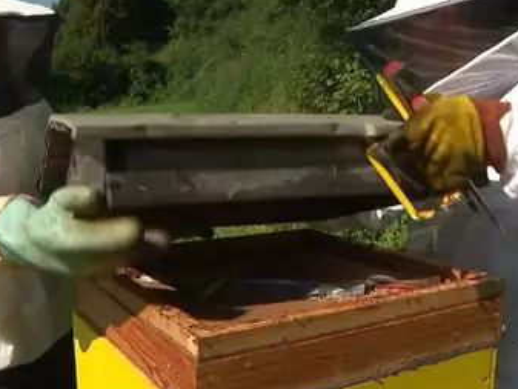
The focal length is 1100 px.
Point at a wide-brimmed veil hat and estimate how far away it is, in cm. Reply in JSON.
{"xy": [457, 33], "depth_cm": 226.5}
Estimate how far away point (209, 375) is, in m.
1.67
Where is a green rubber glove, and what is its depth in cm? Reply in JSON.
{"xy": [63, 234], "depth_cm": 167.0}
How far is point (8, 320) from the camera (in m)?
2.37
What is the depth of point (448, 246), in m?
2.37
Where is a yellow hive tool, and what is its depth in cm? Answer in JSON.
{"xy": [414, 180], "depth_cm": 190.0}
